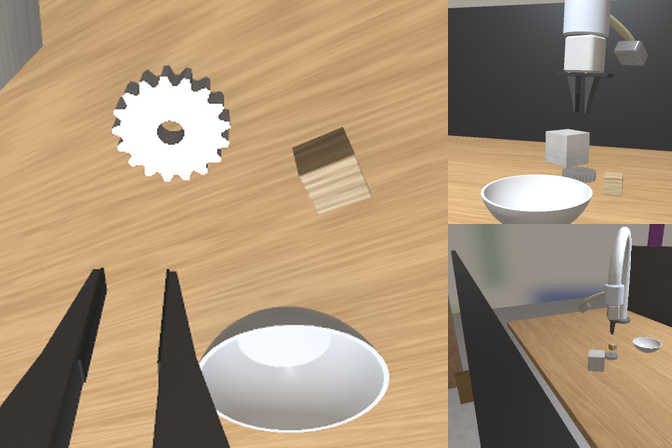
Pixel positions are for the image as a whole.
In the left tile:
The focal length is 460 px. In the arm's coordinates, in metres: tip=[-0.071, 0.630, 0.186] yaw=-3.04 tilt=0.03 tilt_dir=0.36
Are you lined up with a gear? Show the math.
Gear: at (179, 106)
Where the gripper would land: (171, 114)
Error right in the picture ≈ 0.006 m
Error up in the picture ≈ 0.010 m
Picture right, in the arm's axes = (cos(yaw), sin(yaw)) = (cos(-3.04), sin(-3.04)) = (-0.995, -0.101)
Picture up, in the arm's axes = (-sin(yaw), cos(yaw)) = (0.101, -0.995)
Move = error right · picture right + error up · picture up = 0.006 · (-0.995, -0.101) + 0.010 · (0.101, -0.995) = (-0.005, -0.011) m
New position = tip + move = (-0.071, 0.630) + (-0.005, -0.011) = (-0.076, 0.619) m
Distance to move = √((-0.005)² + (-0.011)²) = 0.012 m
Lined up (within 0.02 m)? 0.012 < 0.02, so yes
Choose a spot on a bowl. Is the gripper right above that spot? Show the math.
Bowl: at (292, 370)
Where the gripper would land: (171, 114)
Error right in the picture ≈ 0.084 m
Error up in the picture ≈ -0.196 m
Picture right, in the arm's axes = (cos(yaw), sin(yaw)) = (cos(-3.04), sin(-3.04)) = (-0.995, -0.101)
Picture up, in the arm's axes = (-sin(yaw), cos(yaw)) = (0.101, -0.995)
Move = error right · picture right + error up · picture up = 0.084 · (-0.995, -0.101) + (-0.196) · (0.101, -0.995) = (-0.103, 0.187) m
New position = tip + move = (-0.071, 0.630) + (-0.103, 0.187) = (-0.174, 0.817) m
Distance to move = √((-0.103)² + 0.187²) = 0.213 m
Lined up (within 0.02 m)? 0.213 ≥ 0.02, so no
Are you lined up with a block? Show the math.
Block: at (331, 171)
Where the gripper would land: (171, 114)
Error right in the picture ≈ 0.074 m
Error up in the picture ≈ -0.013 m
Picture right, in the arm's axes = (cos(yaw), sin(yaw)) = (cos(-3.04), sin(-3.04)) = (-0.995, -0.101)
Picture up, in the arm's axes = (-sin(yaw), cos(yaw)) = (0.101, -0.995)
Move = error right · picture right + error up · picture up = 0.074 · (-0.995, -0.101) + (-0.013) · (0.101, -0.995) = (-0.075, 0.005) m
New position = tip + move = (-0.071, 0.630) + (-0.075, 0.005) = (-0.146, 0.635) m
Distance to move = √((-0.075)² + 0.005²) = 0.075 m
Lined up (within 0.02 m)? 0.075 ≥ 0.02, so no
